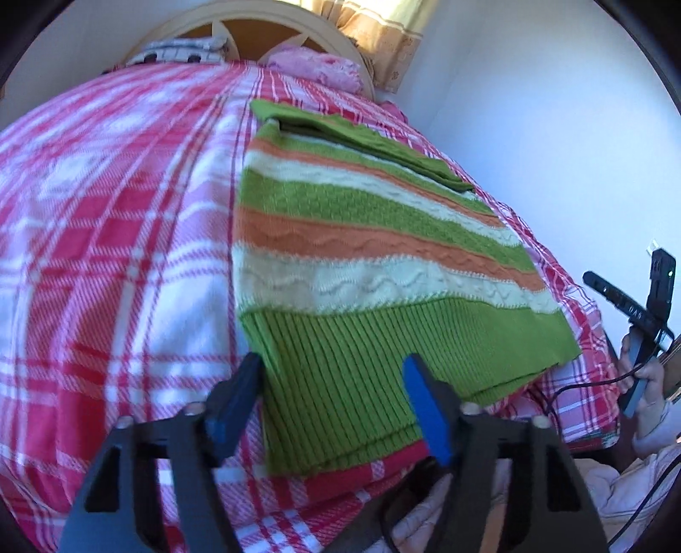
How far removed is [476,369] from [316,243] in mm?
135

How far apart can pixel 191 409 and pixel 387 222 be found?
0.191m

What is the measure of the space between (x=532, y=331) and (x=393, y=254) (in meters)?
0.176

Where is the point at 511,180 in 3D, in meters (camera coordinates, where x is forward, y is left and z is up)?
(1.315, -1.174, 0.708)

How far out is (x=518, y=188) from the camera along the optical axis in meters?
1.274

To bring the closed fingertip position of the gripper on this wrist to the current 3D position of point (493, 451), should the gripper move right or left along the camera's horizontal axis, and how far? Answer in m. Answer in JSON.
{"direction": "right", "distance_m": 0.045}

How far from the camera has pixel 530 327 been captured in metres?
0.211

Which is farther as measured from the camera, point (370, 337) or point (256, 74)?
point (256, 74)

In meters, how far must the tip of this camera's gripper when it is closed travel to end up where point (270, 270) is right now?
0.055

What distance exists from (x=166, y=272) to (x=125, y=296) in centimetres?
2.8

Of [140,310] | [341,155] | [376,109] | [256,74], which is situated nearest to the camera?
[140,310]

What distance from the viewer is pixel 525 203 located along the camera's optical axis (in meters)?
1.245

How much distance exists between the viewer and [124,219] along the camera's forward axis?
127mm

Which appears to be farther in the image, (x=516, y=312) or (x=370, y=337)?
(x=516, y=312)

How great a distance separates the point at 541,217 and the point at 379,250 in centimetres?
159.9

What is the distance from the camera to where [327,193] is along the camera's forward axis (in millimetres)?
201

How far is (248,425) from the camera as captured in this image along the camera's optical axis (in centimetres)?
9.6

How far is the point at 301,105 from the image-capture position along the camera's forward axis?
461mm

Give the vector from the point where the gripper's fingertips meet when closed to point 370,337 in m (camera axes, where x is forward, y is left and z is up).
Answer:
(0.008, -0.020, 0.008)

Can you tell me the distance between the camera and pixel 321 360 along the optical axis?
120mm

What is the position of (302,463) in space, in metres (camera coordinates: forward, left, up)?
(0.092, 0.013, -0.074)

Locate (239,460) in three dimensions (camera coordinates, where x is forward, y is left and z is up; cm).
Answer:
(8.5, 3.8, -7.0)

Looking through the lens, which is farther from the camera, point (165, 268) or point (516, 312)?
point (516, 312)

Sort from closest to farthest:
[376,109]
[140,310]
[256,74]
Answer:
1. [140,310]
2. [256,74]
3. [376,109]

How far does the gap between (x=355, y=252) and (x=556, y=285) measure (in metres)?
0.445

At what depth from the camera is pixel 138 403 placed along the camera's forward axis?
3.22 inches

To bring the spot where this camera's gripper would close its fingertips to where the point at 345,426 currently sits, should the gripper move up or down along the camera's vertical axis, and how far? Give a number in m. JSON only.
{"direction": "down", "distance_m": 0.028}
